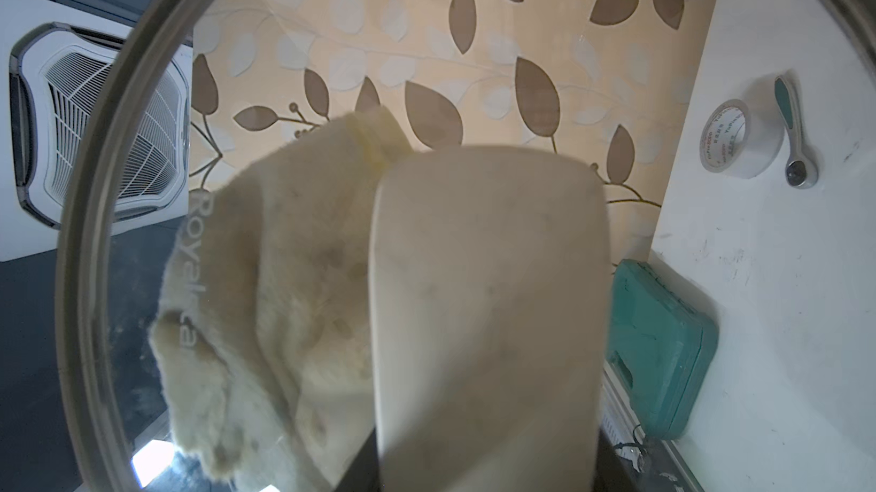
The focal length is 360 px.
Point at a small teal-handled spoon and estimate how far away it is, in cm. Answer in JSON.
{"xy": [803, 174], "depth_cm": 40.6}
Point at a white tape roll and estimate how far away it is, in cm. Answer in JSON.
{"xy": [742, 154], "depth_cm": 45.4}
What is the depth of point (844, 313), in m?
0.347
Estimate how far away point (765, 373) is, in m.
0.421
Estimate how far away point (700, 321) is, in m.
0.510
